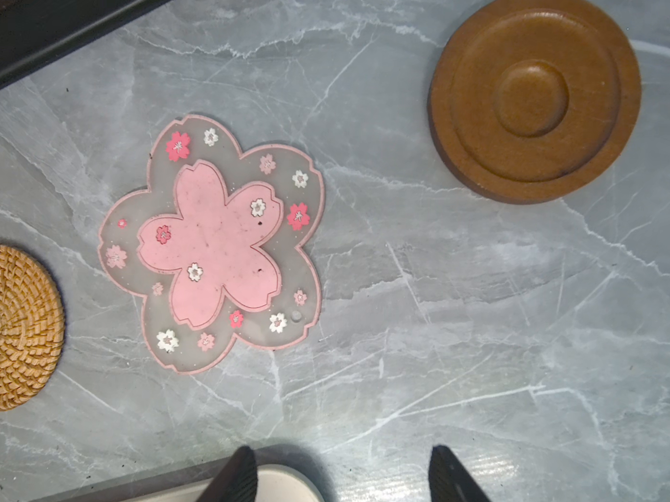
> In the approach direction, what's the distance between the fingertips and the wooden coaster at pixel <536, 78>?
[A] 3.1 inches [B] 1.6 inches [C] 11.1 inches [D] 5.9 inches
[D]
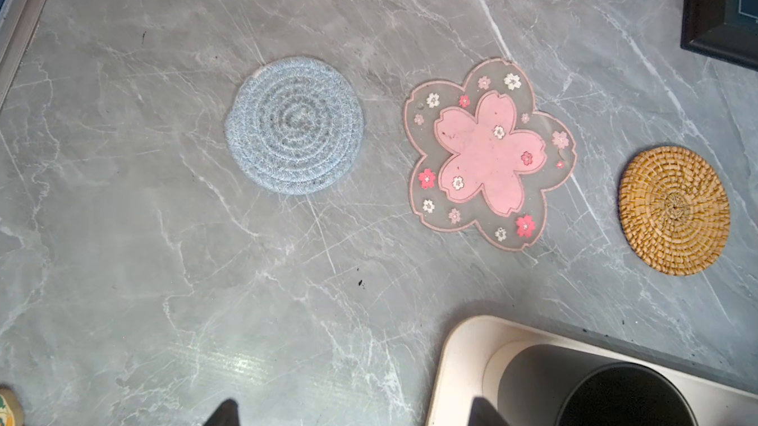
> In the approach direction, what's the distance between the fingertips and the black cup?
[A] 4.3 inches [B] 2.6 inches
[A]
